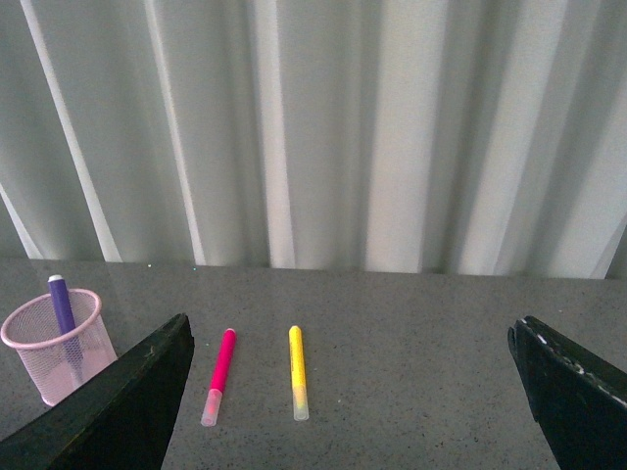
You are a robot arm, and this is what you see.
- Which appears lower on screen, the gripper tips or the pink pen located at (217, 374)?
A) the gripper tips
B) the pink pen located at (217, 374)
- B
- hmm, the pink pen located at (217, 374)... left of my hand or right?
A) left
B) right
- A
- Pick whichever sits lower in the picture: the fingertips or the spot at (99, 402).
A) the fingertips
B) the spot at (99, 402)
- B
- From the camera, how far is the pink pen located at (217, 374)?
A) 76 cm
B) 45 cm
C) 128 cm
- B
